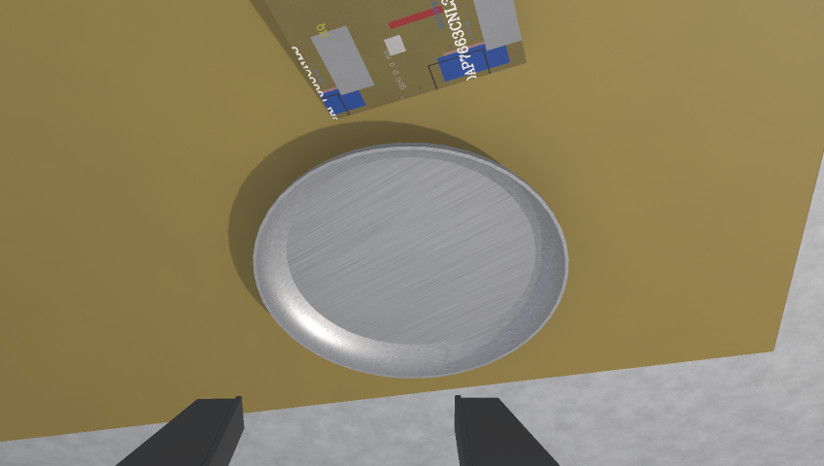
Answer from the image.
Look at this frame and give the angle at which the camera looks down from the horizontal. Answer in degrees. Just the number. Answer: 51
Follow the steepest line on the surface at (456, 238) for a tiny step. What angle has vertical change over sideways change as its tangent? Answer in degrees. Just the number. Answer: 0
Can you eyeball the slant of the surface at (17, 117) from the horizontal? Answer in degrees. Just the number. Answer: 0
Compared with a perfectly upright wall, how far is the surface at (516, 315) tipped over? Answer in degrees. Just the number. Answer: 59
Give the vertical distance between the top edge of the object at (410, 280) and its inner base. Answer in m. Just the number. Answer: 0.015
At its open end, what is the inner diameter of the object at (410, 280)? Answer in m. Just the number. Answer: 0.172
